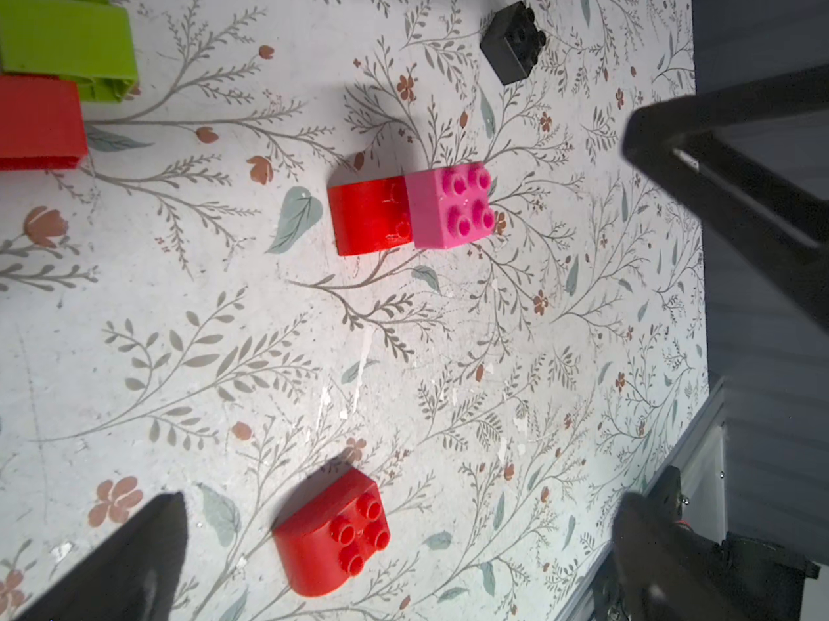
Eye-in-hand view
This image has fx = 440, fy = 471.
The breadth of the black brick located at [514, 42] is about 3.9cm.
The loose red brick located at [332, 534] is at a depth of 19.8cm.
